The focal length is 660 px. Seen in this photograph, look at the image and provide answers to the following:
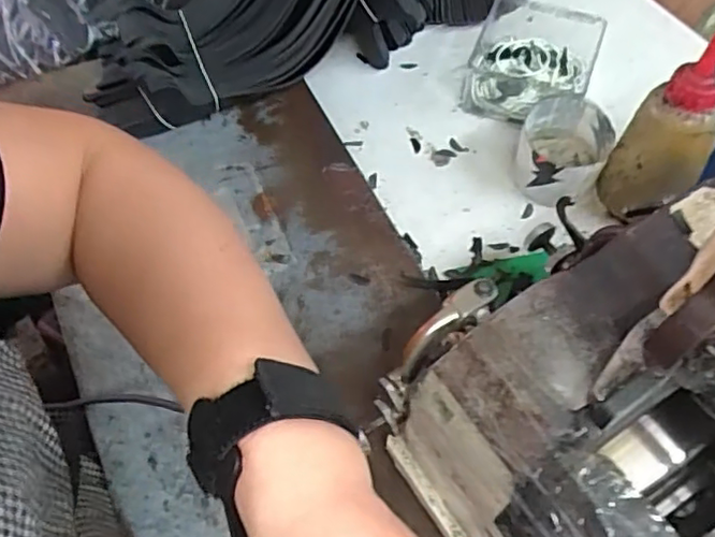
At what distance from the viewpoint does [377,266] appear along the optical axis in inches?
19.36

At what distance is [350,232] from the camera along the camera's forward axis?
1.668ft

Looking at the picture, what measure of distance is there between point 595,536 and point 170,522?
25.2 centimetres

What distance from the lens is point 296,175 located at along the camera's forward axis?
1.761 feet

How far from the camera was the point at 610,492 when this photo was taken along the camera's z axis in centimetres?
28.2

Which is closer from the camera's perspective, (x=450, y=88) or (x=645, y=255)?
(x=645, y=255)

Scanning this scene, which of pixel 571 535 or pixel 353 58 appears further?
pixel 353 58

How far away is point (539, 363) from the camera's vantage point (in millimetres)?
309

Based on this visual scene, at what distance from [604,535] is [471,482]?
0.07 metres

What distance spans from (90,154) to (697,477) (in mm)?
315

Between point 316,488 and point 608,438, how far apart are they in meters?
0.14

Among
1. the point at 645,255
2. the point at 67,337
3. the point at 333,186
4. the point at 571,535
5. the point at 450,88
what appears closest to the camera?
the point at 571,535

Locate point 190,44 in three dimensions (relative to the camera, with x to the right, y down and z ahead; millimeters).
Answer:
(-133, -179, 531)

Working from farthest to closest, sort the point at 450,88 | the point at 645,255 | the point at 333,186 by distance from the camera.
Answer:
the point at 450,88 > the point at 333,186 > the point at 645,255

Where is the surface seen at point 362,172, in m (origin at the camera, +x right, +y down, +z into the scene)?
(0.004, -0.077, 0.536)

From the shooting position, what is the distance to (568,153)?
53.8 cm

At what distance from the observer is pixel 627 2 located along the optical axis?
2.065 ft

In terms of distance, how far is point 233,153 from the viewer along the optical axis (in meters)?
0.55

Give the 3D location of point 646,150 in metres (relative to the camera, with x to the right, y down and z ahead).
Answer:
(0.203, -0.083, 0.467)

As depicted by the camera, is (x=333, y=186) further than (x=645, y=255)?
Yes

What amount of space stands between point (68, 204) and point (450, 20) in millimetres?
439

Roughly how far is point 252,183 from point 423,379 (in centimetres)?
26.0

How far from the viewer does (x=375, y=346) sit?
1.533 feet
